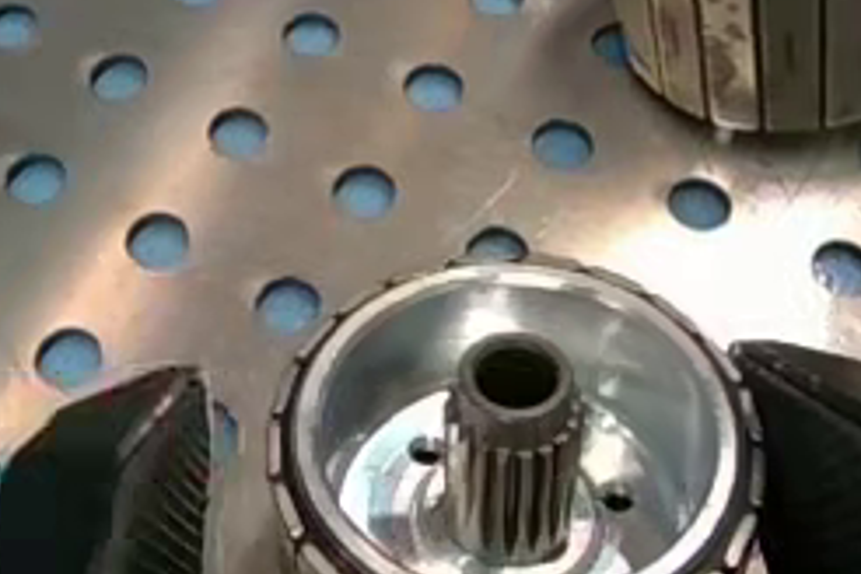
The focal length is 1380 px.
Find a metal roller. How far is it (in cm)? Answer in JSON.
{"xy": [512, 523], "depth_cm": 9.8}
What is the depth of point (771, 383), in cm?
10.8
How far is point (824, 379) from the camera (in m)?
0.100
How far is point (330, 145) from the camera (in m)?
0.146
